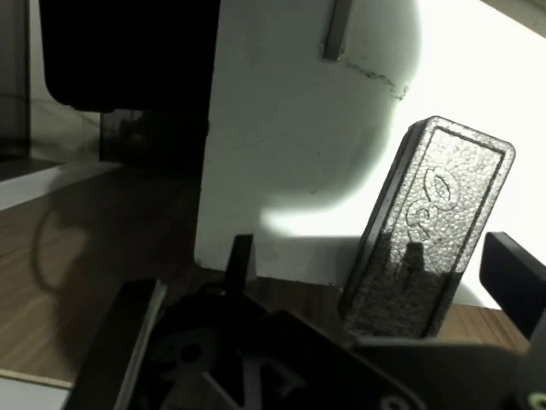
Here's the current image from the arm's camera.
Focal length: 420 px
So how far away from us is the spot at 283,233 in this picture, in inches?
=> 10.1 in
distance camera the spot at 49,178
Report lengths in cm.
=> 107.9 cm
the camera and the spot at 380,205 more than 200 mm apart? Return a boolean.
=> true
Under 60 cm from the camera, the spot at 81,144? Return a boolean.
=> false
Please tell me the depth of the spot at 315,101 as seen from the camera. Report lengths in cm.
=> 25.0 cm
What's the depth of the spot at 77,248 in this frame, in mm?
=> 685 mm
